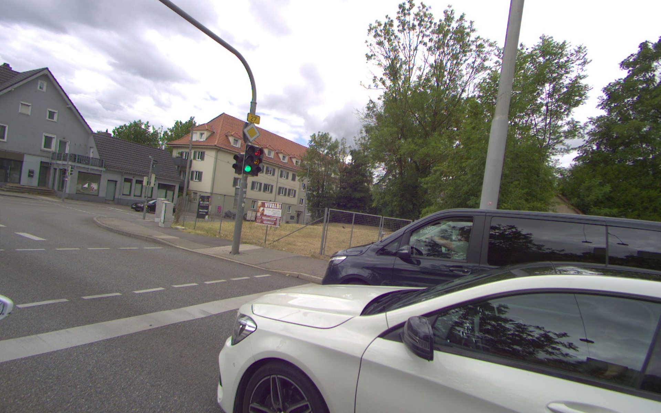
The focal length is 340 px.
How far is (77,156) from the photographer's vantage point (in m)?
33.0

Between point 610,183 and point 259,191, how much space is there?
4581 cm

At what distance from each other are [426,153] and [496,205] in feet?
41.8

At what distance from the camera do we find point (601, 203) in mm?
19747

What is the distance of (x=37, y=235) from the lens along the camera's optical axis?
383 inches

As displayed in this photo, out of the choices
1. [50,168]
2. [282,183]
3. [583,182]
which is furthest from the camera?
[282,183]

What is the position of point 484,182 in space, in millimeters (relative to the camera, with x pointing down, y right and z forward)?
(-872, 4163, 9277)

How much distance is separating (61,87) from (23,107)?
3799mm

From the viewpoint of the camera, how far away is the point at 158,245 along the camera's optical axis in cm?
1081

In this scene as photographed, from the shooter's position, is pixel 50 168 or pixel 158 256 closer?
pixel 158 256

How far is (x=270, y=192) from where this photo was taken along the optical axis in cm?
5808

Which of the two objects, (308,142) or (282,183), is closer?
(308,142)

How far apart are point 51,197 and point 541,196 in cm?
3965

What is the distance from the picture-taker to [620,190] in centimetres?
1914

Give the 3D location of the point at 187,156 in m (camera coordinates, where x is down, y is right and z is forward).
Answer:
(-8.48, -21.47, 50.28)

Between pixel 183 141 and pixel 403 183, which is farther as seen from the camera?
pixel 183 141

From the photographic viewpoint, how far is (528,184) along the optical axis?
11.3 meters

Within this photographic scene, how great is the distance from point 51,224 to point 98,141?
96.4ft

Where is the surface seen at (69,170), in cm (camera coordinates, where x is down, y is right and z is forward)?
(-424, -2569, 3317)

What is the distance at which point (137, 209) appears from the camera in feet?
110

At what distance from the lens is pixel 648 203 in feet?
61.1

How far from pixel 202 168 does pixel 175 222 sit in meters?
31.8

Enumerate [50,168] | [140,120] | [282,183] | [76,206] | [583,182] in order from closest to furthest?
[583,182] < [76,206] < [50,168] < [140,120] < [282,183]
